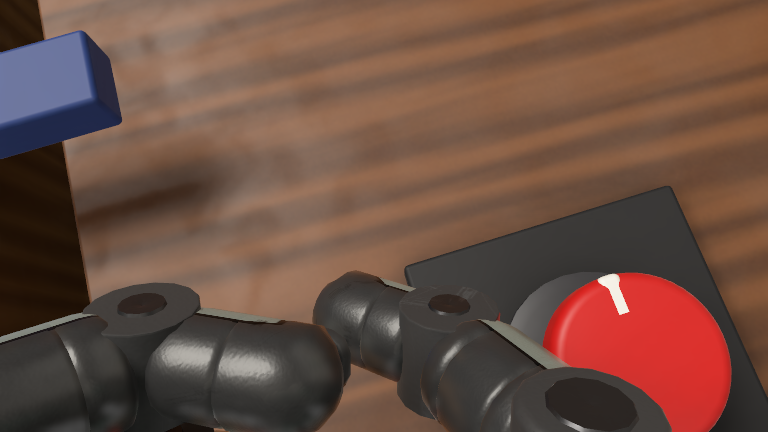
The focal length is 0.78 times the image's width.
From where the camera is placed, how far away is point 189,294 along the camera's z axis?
9.0 centimetres

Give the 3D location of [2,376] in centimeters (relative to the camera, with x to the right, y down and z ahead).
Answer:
(-4.5, 1.9, 7.1)

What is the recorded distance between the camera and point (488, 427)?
87mm

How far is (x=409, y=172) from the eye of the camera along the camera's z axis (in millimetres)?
252

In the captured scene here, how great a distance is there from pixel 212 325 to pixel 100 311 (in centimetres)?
1.7

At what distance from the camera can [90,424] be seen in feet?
0.251

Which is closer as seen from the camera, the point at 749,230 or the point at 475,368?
the point at 475,368

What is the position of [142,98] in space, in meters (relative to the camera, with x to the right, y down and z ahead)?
(-0.106, -0.052, 0.266)

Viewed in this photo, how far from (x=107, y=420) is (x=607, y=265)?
19.2 centimetres

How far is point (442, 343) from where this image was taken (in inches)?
3.97

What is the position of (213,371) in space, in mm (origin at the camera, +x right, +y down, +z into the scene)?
(-22, 20, 78)

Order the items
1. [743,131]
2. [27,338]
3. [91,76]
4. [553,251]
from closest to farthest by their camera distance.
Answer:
[27,338], [91,76], [553,251], [743,131]

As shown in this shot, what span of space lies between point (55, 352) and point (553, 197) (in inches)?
8.13

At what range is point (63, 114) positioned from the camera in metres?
0.195

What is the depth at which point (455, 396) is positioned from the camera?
9.4 centimetres

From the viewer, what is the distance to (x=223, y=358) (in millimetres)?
78

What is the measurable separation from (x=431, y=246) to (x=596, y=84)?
0.333ft

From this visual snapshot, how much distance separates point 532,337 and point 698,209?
0.092m

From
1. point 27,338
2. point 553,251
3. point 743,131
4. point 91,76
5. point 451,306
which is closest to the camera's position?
point 27,338

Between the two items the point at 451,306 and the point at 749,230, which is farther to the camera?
the point at 749,230

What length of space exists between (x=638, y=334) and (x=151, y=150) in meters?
0.203

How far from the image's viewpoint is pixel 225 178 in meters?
0.255

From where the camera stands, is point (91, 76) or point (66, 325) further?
point (91, 76)
